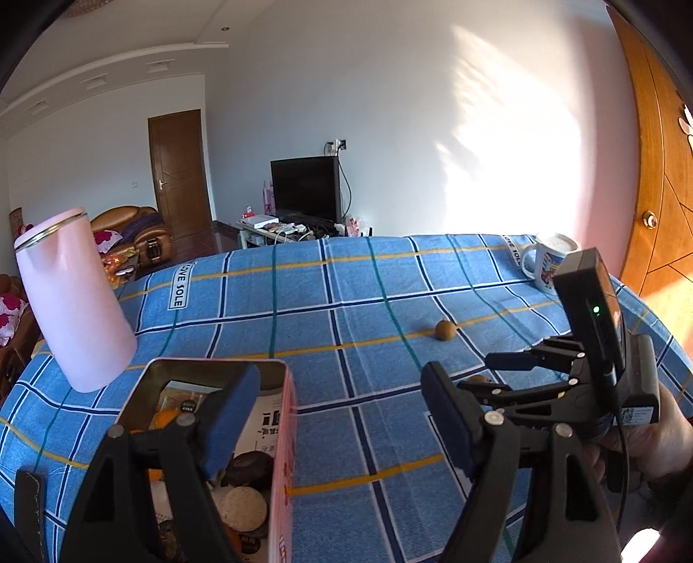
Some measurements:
is the spot at pixel column 270, row 117 more distant from the lens than the spot at pixel column 273, row 281
True or false? Answer: True
Estimate, in the real 3D scene, the distance from the spot at pixel column 461, row 188 to the spot at pixel column 509, row 315. In cm, please. Just the number. Answer: 101.6
Tell me the distance from the camera to the spot at pixel column 509, row 315. In cm, please. Just the number. Answer: 32.4
what is distance between the spot at pixel column 378, row 163 and the spot at pixel column 273, row 281
In cm, please. Just the number. Answer: 131.4
which is deeper the spot at pixel column 378, row 163 or the spot at pixel column 355, row 379 Answer: spot at pixel column 378, row 163
Out of the spot at pixel column 166, row 404 and the spot at pixel column 461, row 188, which one is the farther away? Answer: spot at pixel column 461, row 188
Quick check: how far is the spot at pixel column 166, row 404 from the spot at pixel column 270, row 117 (cm)? Just the number. Answer: 252.9
